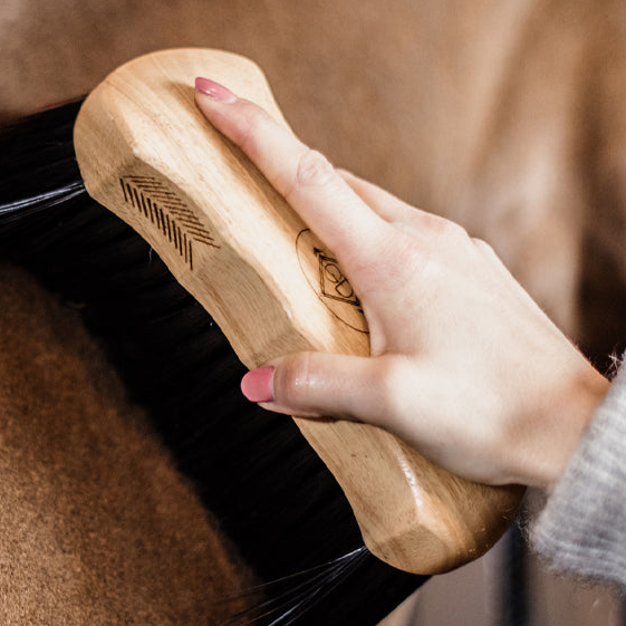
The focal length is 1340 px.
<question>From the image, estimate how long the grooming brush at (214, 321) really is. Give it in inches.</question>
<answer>Around 7.6 inches, longest side.</answer>
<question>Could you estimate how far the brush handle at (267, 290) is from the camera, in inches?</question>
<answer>The depth is 16.0 inches.</answer>
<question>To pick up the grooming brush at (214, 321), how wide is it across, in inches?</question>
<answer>I'd put it at 3.0 inches.</answer>
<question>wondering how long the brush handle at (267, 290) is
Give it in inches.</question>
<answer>Best guess, 7.3 inches.</answer>
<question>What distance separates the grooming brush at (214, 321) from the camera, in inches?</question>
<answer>Maybe 17.0 inches.</answer>
